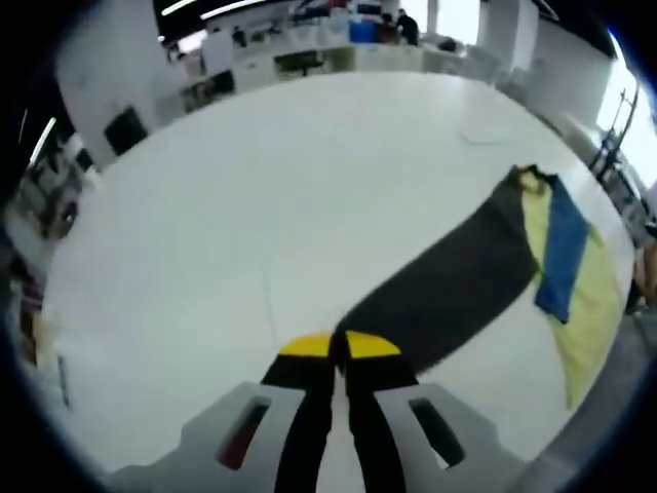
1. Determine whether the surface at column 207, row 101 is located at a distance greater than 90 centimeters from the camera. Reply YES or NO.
YES
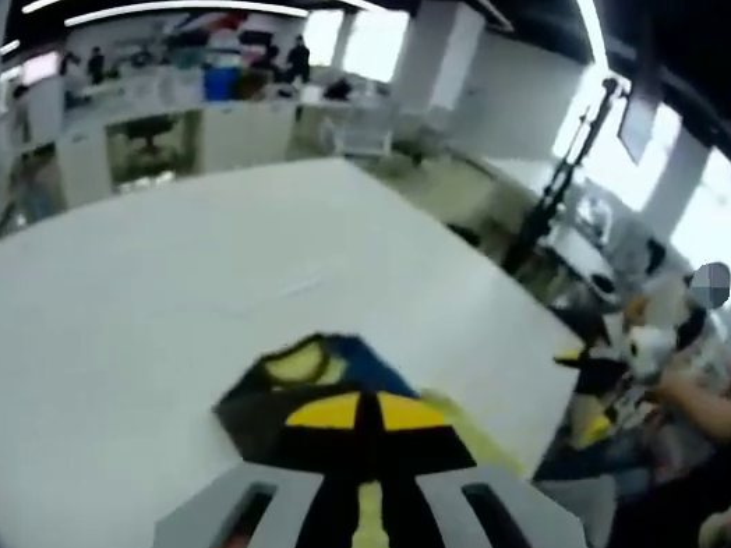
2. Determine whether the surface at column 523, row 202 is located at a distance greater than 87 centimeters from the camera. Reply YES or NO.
YES
